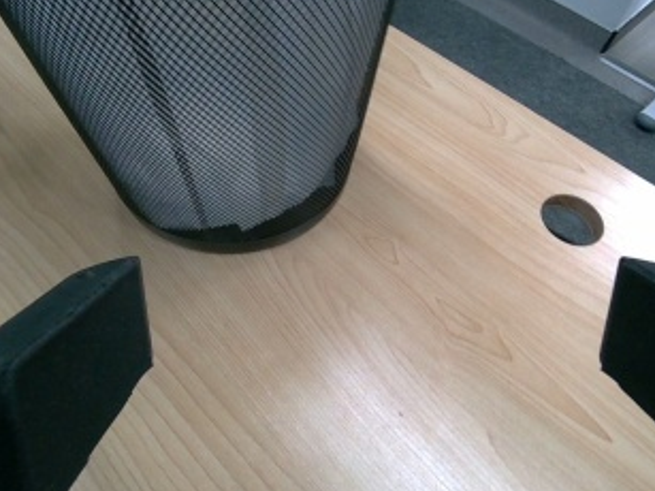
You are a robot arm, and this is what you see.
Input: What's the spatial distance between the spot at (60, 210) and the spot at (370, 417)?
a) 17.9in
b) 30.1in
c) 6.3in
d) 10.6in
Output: d
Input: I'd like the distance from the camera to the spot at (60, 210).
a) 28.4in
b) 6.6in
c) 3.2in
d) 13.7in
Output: d
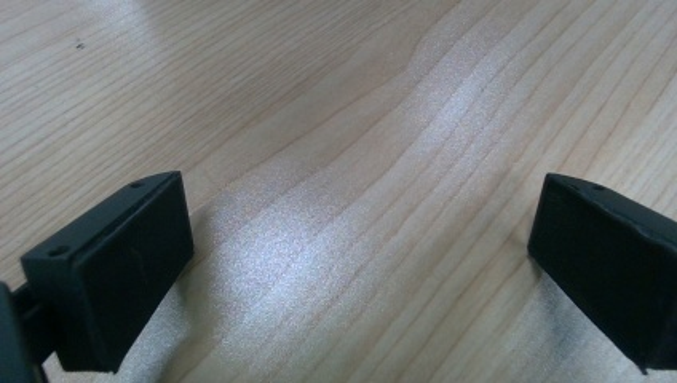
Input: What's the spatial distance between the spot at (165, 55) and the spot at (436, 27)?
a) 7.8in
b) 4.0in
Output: b
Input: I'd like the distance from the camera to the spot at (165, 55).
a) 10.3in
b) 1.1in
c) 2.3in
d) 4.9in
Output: d
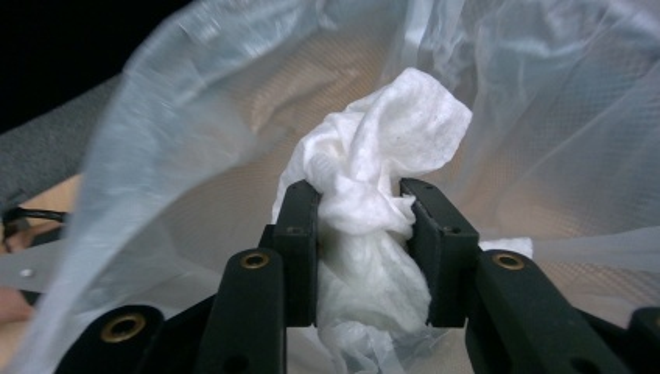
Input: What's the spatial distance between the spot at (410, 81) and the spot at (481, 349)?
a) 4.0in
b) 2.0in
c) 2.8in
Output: c
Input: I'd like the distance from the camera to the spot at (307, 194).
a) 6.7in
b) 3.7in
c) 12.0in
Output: b
